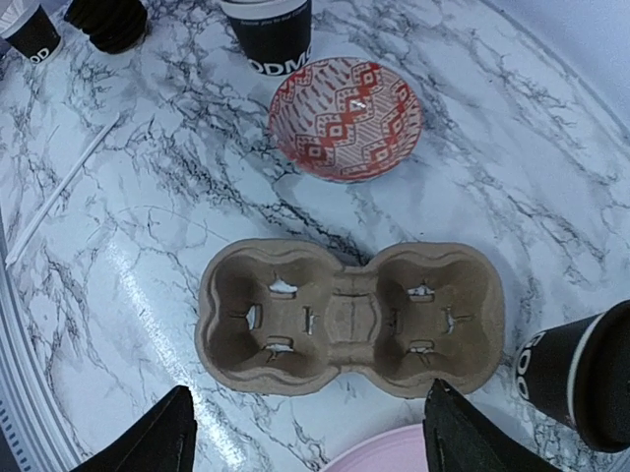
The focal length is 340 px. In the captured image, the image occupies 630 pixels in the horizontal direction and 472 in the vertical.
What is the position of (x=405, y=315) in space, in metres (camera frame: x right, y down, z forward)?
(0.076, 0.062, 0.249)

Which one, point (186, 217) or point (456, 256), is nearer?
point (456, 256)

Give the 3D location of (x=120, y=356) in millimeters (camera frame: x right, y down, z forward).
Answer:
(-166, 109, 259)

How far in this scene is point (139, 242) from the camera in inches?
11.38

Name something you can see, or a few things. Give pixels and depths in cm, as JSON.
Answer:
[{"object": "loose straw", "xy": [59, 192], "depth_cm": 31.6}, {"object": "brown two-cup carrier", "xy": [350, 319], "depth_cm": 21.2}, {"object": "takeout coffee", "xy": [555, 380], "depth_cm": 15.7}, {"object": "red patterned bowl", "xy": [345, 118], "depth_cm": 29.3}]

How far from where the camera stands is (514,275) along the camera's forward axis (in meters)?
0.250

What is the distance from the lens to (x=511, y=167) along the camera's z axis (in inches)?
10.99

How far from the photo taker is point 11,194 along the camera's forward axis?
0.330m

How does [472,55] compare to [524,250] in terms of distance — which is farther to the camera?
[472,55]

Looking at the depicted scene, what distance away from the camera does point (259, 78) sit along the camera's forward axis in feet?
1.091

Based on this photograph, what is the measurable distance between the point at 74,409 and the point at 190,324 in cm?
16.2

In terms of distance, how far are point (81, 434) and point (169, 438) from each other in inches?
11.07

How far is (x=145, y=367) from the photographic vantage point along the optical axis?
0.255 meters

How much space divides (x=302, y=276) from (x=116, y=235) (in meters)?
0.188

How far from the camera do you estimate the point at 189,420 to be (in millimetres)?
90

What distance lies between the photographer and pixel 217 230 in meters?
0.285

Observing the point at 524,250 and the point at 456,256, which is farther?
the point at 524,250

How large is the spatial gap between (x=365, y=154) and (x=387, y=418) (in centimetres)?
21.5
